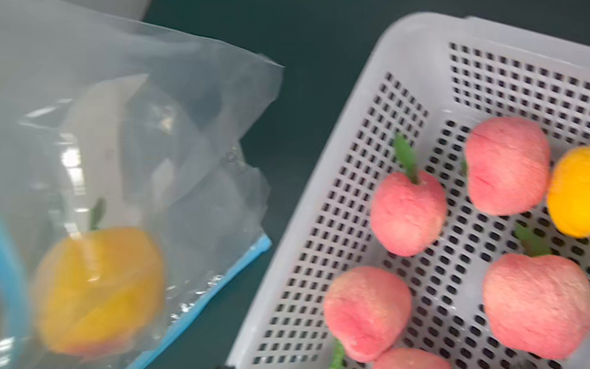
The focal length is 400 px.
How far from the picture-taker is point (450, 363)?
338 mm

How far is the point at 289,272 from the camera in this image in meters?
0.33

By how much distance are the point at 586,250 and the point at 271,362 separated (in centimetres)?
27.5

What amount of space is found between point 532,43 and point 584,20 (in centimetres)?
15.2

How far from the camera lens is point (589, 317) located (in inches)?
9.67

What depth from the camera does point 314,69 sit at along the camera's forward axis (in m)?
0.48

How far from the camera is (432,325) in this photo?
1.149 ft

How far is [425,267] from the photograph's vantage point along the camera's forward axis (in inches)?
14.23

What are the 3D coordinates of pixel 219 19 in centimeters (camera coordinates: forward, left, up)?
(58.6, 10.2, 22.1)

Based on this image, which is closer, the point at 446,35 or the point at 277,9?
the point at 446,35

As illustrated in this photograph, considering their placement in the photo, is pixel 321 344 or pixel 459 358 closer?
pixel 459 358

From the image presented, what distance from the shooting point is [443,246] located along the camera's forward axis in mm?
357

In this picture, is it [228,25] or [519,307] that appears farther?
[228,25]

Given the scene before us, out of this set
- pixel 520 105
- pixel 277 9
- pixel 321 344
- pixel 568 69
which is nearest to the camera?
pixel 568 69

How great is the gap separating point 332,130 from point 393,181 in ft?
0.47

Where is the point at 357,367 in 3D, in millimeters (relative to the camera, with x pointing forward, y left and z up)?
(377, -61, -159)

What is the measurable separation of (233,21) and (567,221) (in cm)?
48.0

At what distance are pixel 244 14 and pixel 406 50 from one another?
12.60 inches

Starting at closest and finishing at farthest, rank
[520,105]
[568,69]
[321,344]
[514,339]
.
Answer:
[568,69] < [514,339] < [520,105] < [321,344]

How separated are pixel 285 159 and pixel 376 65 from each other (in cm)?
18.6

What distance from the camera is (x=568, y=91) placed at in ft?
0.85

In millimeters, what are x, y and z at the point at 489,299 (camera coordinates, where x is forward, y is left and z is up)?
(279, -144, -80)

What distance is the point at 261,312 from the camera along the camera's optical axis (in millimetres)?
324
